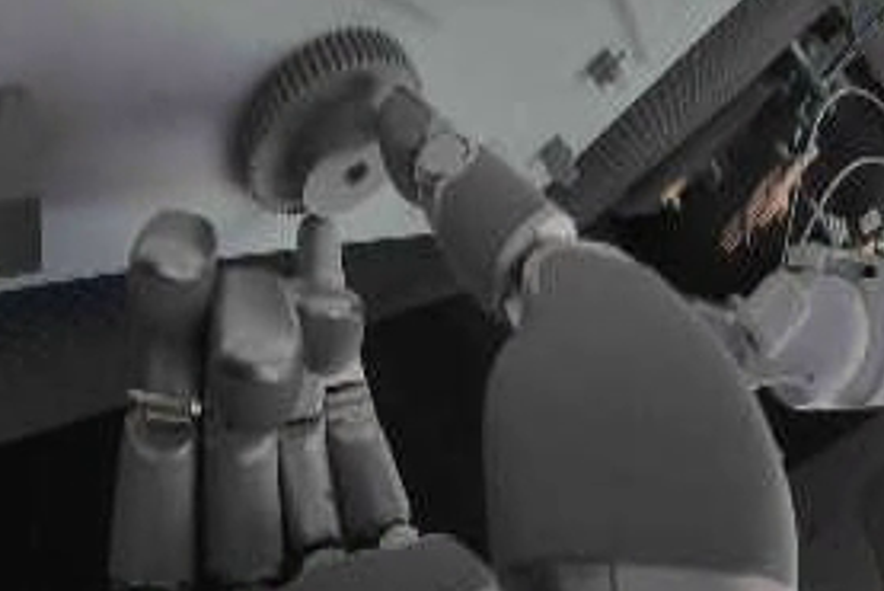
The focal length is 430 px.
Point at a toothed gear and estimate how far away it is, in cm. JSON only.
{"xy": [304, 135], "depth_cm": 12.5}
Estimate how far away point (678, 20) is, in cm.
21.1
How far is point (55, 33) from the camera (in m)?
0.06
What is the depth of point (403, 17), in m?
0.12
